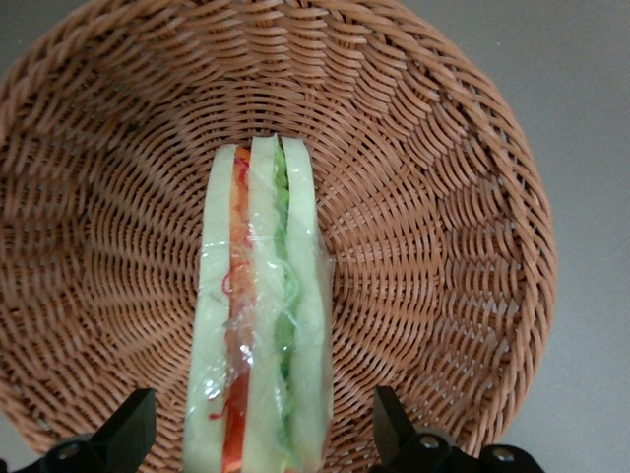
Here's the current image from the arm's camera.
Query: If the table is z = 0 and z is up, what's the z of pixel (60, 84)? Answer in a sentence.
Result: It's 5.6 cm up.
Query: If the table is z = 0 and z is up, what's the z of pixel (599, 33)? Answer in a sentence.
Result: It's 0.0 cm up.
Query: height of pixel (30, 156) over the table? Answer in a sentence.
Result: Its height is 5.0 cm.
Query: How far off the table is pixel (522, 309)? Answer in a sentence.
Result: It's 5.3 cm up.
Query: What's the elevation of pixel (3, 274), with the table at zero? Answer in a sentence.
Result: It's 5.4 cm up.
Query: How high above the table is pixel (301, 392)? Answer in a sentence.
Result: Its height is 8.4 cm.
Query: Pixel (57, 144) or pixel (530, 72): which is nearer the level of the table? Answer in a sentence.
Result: It's pixel (530, 72).
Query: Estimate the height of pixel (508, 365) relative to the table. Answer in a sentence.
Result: It's 5.6 cm up.
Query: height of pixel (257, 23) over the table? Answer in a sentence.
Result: Its height is 4.7 cm.
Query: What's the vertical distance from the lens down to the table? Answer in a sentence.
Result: The camera is at 24.1 cm.
